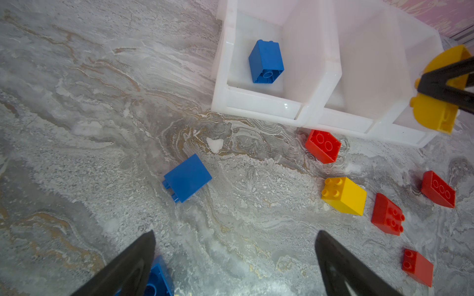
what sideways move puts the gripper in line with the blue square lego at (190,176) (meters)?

0.045 to the left

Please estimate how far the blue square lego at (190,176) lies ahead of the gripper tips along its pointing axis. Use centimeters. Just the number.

8.1

